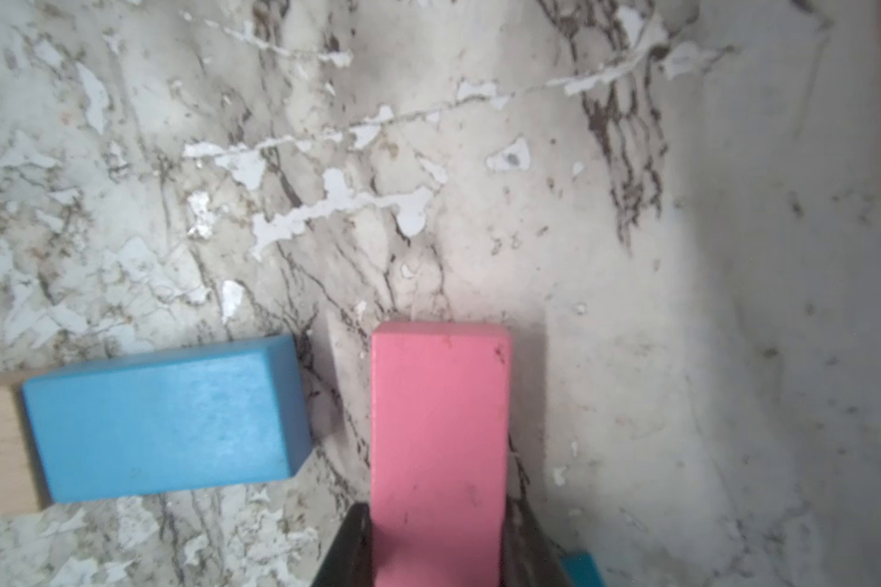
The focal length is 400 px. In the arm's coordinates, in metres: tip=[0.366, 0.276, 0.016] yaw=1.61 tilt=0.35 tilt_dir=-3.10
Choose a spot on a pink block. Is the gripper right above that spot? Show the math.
Pink block: at (437, 472)
Spot straight below the gripper: (430, 529)
Error right in the image ≈ 0.001 m
Error up in the image ≈ 0.019 m
Image right, in the arm's axes = (cos(yaw), sin(yaw)) = (cos(1.61), sin(1.61)) = (-0.039, 0.999)
Image up, in the arm's axes = (-sin(yaw), cos(yaw)) = (-0.999, -0.039)
Move = error right * image right + error up * image up = 0.001 * (-0.039, 0.999) + 0.019 * (-0.999, -0.039) = (-0.019, 0.000) m
New position = tip + move = (0.366, 0.276) + (-0.019, 0.000) = (0.347, 0.276) m
Distance to move = sqrt((-0.019)^2 + 0.000^2) = 0.019 m
Lined up (within 0.02 m)? 0.019 < 0.02, so yes
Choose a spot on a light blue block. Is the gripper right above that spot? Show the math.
Light blue block: at (164, 420)
Spot straight below the gripper: (430, 529)
Error right in the image ≈ -0.059 m
Error up in the image ≈ 0.026 m
Image right, in the arm's axes = (cos(yaw), sin(yaw)) = (cos(1.61), sin(1.61)) = (-0.039, 0.999)
Image up, in the arm's axes = (-sin(yaw), cos(yaw)) = (-0.999, -0.039)
Move = error right * image right + error up * image up = -0.059 * (-0.039, 0.999) + 0.026 * (-0.999, -0.039) = (-0.024, -0.060) m
New position = tip + move = (0.366, 0.276) + (-0.024, -0.060) = (0.342, 0.216) m
Distance to move = sqrt((-0.024)^2 + (-0.060)^2) = 0.065 m
Lined up (within 0.02 m)? 0.065 >= 0.02, so no
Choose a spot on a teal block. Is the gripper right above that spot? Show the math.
Teal block: at (589, 583)
Spot straight below the gripper: (430, 529)
Error right in the image ≈ 0.038 m
Error up in the image ≈ -0.012 m
Image right, in the arm's axes = (cos(yaw), sin(yaw)) = (cos(1.61), sin(1.61)) = (-0.039, 0.999)
Image up, in the arm's axes = (-sin(yaw), cos(yaw)) = (-0.999, -0.039)
Move = error right * image right + error up * image up = 0.038 * (-0.039, 0.999) + (-0.012) * (-0.999, -0.039) = (0.011, 0.038) m
New position = tip + move = (0.366, 0.276) + (0.011, 0.038) = (0.377, 0.314) m
Distance to move = sqrt(0.011^2 + 0.038^2) = 0.040 m
Lined up (within 0.02 m)? 0.040 >= 0.02, so no
